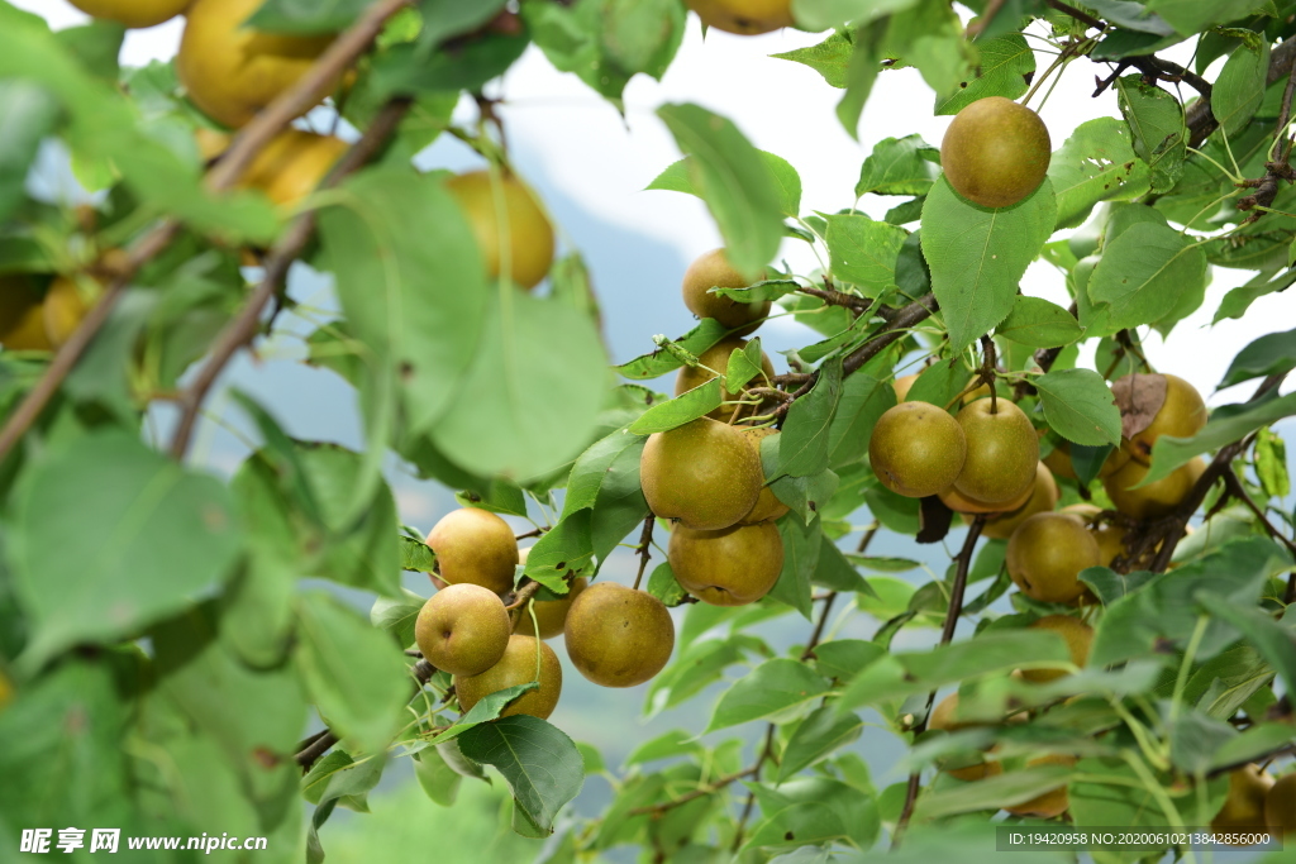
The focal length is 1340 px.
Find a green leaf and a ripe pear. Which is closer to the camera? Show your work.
Green leaf: pixel (125, 538), depth ≈ 44.6 cm
Ripe pear: pixel (701, 475), depth ≈ 79.4 cm
Compare the depths: 44.6 < 79.4
Closer: green leaf
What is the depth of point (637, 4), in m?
0.54
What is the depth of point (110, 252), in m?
0.49
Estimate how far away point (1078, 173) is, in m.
0.94
